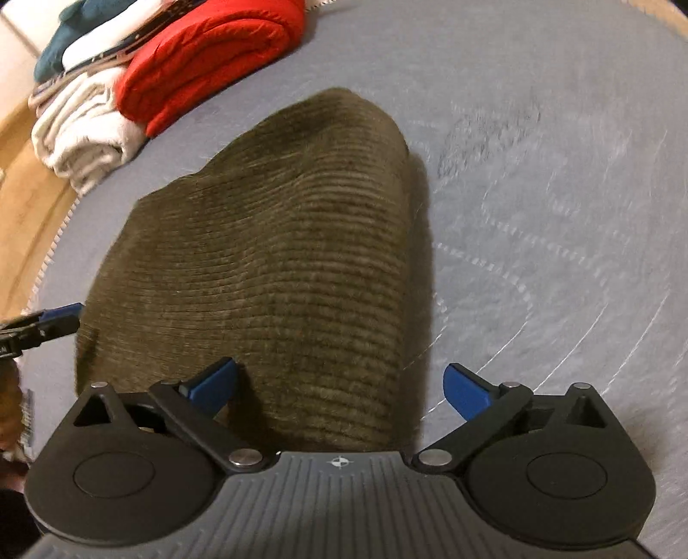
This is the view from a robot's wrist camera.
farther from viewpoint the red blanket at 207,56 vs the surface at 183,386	The red blanket at 207,56
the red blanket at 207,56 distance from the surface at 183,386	870 mm
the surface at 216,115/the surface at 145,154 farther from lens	The surface at 145,154
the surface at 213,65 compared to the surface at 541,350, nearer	The surface at 541,350
